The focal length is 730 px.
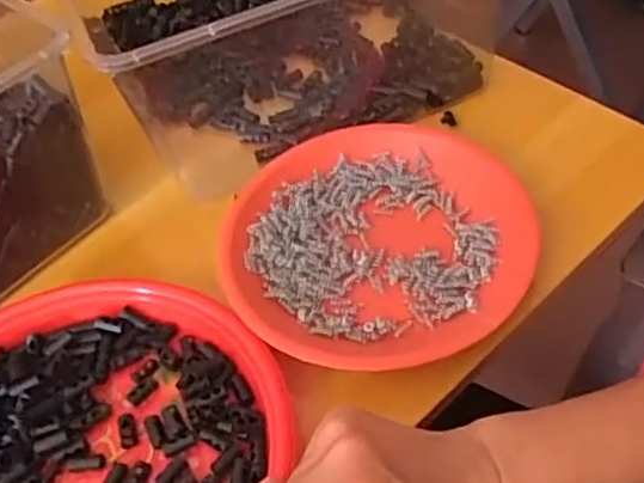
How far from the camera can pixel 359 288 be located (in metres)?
0.457

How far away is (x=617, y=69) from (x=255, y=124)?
1733 mm

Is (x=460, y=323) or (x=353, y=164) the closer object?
(x=460, y=323)

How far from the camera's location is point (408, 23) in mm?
604

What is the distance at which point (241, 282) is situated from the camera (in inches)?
17.79

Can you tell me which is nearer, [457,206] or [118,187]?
[457,206]

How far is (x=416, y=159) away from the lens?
20.11 inches

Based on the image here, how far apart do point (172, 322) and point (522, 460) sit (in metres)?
0.234

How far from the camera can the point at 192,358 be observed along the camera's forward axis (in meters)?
0.435

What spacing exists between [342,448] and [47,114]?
27.8 centimetres

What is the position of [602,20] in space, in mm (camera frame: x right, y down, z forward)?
(746, -586, 1891)

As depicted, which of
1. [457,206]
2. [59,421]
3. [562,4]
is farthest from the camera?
[562,4]

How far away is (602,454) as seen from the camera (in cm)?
31.6

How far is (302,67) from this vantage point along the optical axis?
603 millimetres

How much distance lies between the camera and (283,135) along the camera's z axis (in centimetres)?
55.4

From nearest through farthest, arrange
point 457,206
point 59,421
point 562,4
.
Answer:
point 59,421
point 457,206
point 562,4

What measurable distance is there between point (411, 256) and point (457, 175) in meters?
0.071

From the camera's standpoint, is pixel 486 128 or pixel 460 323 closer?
pixel 460 323

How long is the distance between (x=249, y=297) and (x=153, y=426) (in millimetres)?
91

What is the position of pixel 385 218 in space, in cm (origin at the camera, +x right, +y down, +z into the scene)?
(4.3, -1.6, 49.3)

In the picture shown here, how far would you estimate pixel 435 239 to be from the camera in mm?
475

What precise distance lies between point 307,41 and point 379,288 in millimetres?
262

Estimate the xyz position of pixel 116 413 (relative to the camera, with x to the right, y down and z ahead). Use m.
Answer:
(-0.118, 0.098, 0.425)
